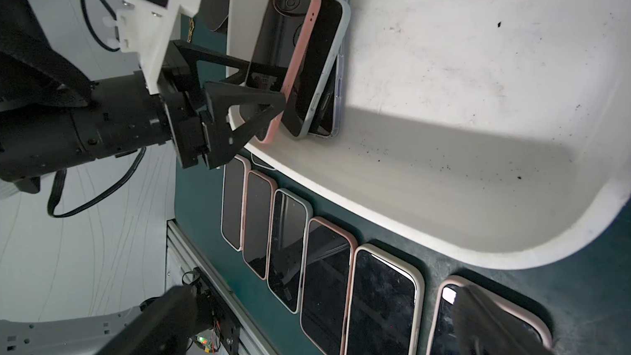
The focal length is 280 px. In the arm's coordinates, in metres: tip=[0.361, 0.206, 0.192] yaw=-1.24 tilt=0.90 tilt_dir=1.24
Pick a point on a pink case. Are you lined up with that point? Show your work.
Pink case: pixel (298, 55)
Where the gripper would land if it went straight down: (437, 242)
Error right in the picture ≈ -0.136 m
Error up in the picture ≈ 0.140 m
Picture right, in the arm's axes = (cos(yaw), sin(yaw)) = (cos(-1.24), sin(-1.24)) = (0.325, -0.946)
Picture up, in the arm's axes = (-sin(yaw), cos(yaw)) = (0.946, 0.325)
Move = error right × picture right + error up × picture up = -0.136 × (0.325, -0.946) + 0.140 × (0.946, 0.325) = (0.088, 0.174) m
New position = tip + move = (0.361, 0.206) + (0.088, 0.174) = (0.449, 0.380) m
Length of the move = √(0.088² + 0.174²) = 0.195 m
Lined up (within 0.02 m)? 0.195 ≥ 0.02, so no
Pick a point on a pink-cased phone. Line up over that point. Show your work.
Pink-cased phone: pixel (323, 222)
Where the gripper would land if it went straight down: (437, 242)
Error right in the picture ≈ -0.164 m
Error up in the picture ≈ -0.025 m, after correcting for the viewing angle (in raw pixels, the point is above the landing spot)
Picture right, in the arm's axes = (cos(yaw), sin(yaw)) = (cos(-1.24), sin(-1.24)) = (0.325, -0.946)
Picture up, in the arm's axes = (-sin(yaw), cos(yaw)) = (0.946, 0.325)
Move = error right × picture right + error up × picture up = -0.164 × (0.325, -0.946) + (-0.025) × (0.946, 0.325) = (-0.077, 0.147) m
New position = tip + move = (0.361, 0.206) + (-0.077, 0.147) = (0.284, 0.353) m
Length of the move = √((-0.077)² + 0.147²) = 0.166 m
Lined up before moving (within 0.02 m)? 0.166 ≥ 0.02, so no
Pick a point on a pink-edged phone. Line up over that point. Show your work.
Pink-edged phone: pixel (259, 197)
Where the gripper would land if it went straight down: (437, 242)
Error right in the picture ≈ -0.298 m
Error up in the picture ≈ -0.012 m, after correcting for the viewing angle (in raw pixels, the point is above the landing spot)
Picture right, in the arm's axes = (cos(yaw), sin(yaw)) = (cos(-1.24), sin(-1.24)) = (0.325, -0.946)
Picture up, in the arm's axes = (-sin(yaw), cos(yaw)) = (0.946, 0.325)
Move = error right × picture right + error up × picture up = -0.298 × (0.325, -0.946) + (-0.012) × (0.946, 0.325) = (-0.108, 0.278) m
New position = tip + move = (0.361, 0.206) + (-0.108, 0.278) = (0.253, 0.484) m
Length of the move = √((-0.108)² + 0.278²) = 0.298 m
Lined up before moving (within 0.02 m)? 0.298 ≥ 0.02, so no
